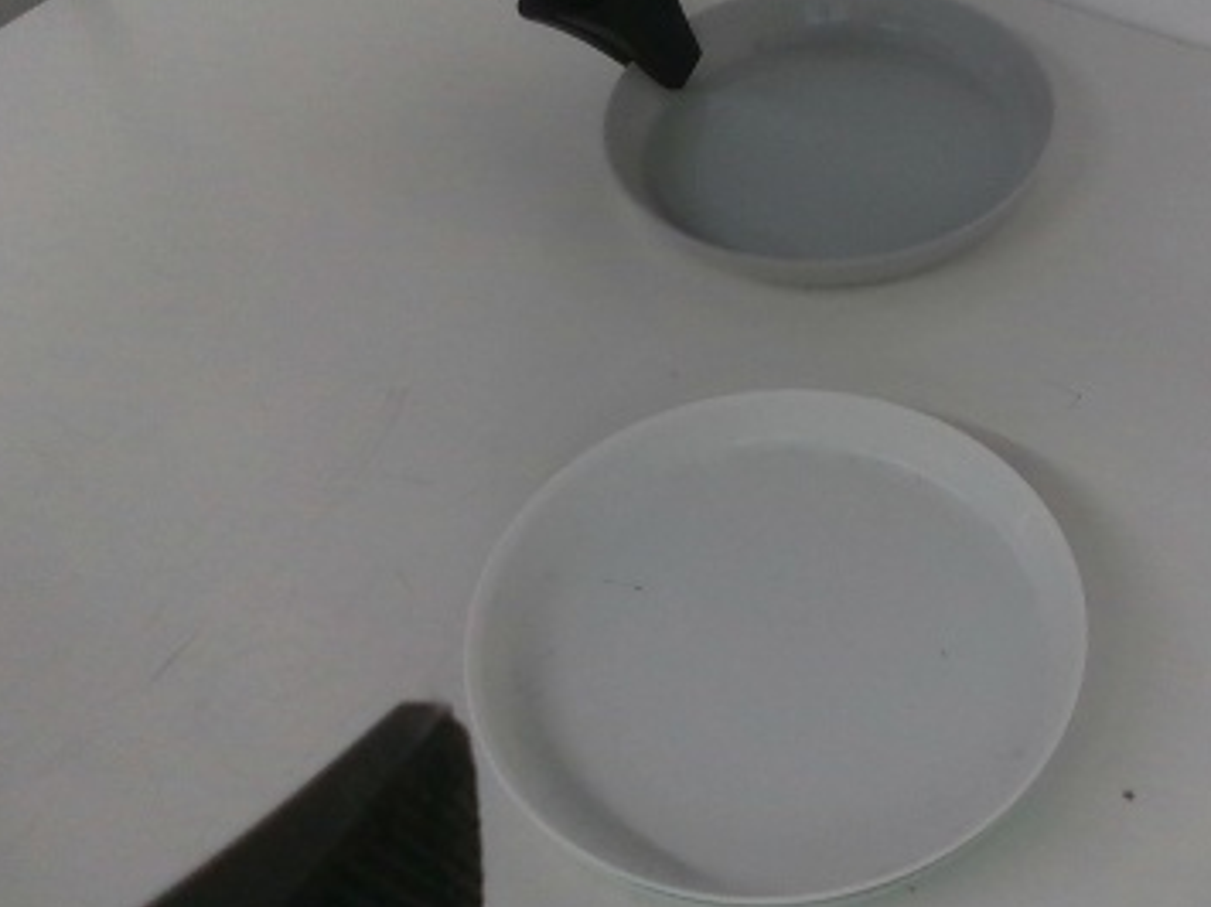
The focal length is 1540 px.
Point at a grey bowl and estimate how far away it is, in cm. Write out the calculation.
Position in the image: (830, 168)
Endpoints: (605, 134), (1048, 134)
Size in pixels = 1048 - 605 = 443 px
Physical size: about 18.1 cm
Distance = focal length * physical size / size in pixels = 1540 * 18.1 / 443 = 62.9 cm
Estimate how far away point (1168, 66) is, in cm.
65.8
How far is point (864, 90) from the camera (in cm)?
65.9
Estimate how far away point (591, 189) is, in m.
0.633
